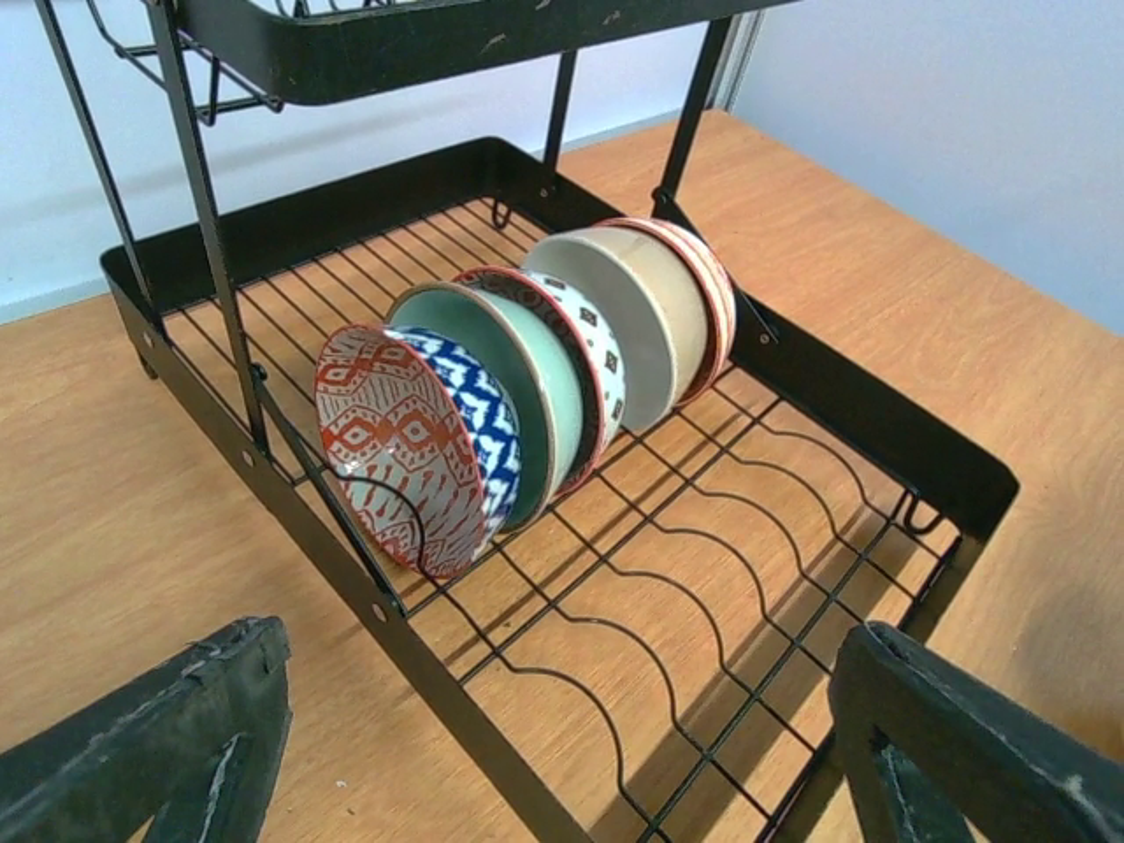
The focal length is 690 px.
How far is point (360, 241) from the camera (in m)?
0.481
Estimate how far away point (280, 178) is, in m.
0.487
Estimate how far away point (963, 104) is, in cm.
62.1
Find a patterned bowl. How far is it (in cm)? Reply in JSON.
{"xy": [482, 399], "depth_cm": 26.9}
